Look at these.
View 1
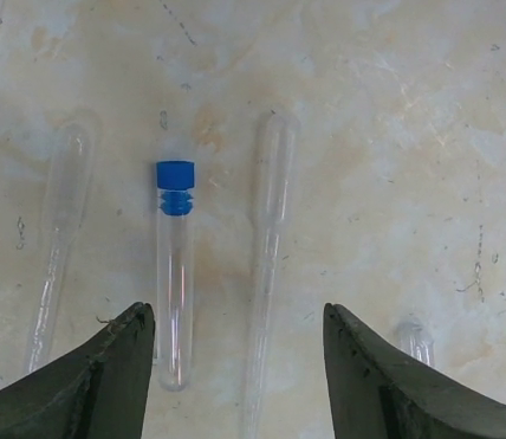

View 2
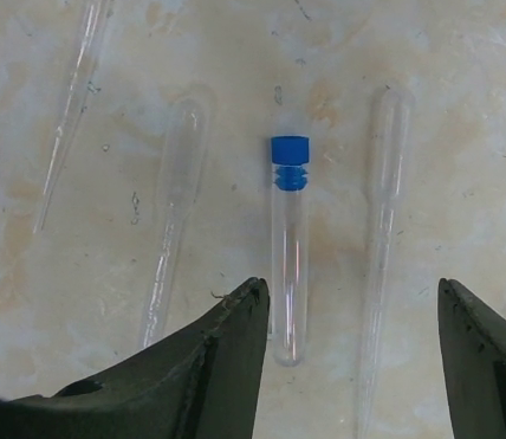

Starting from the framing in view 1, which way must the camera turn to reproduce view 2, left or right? Left
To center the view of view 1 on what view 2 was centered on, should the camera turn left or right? Left
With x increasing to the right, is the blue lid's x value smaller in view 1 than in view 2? Yes
